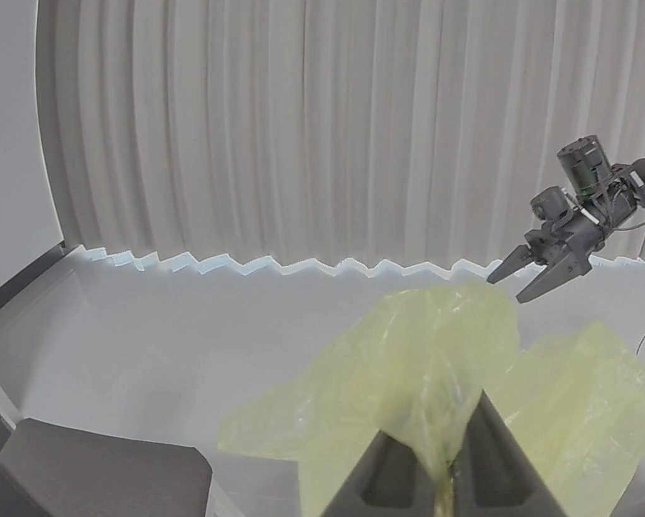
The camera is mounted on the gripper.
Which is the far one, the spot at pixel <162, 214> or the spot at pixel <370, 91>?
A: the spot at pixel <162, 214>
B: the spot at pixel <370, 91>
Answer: A
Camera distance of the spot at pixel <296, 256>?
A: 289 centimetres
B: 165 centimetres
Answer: B
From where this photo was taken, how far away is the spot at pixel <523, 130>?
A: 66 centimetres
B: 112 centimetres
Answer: B
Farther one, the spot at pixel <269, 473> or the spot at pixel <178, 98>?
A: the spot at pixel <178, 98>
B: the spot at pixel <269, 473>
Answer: A
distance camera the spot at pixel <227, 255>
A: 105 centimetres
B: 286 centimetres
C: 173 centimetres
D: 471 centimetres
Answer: C
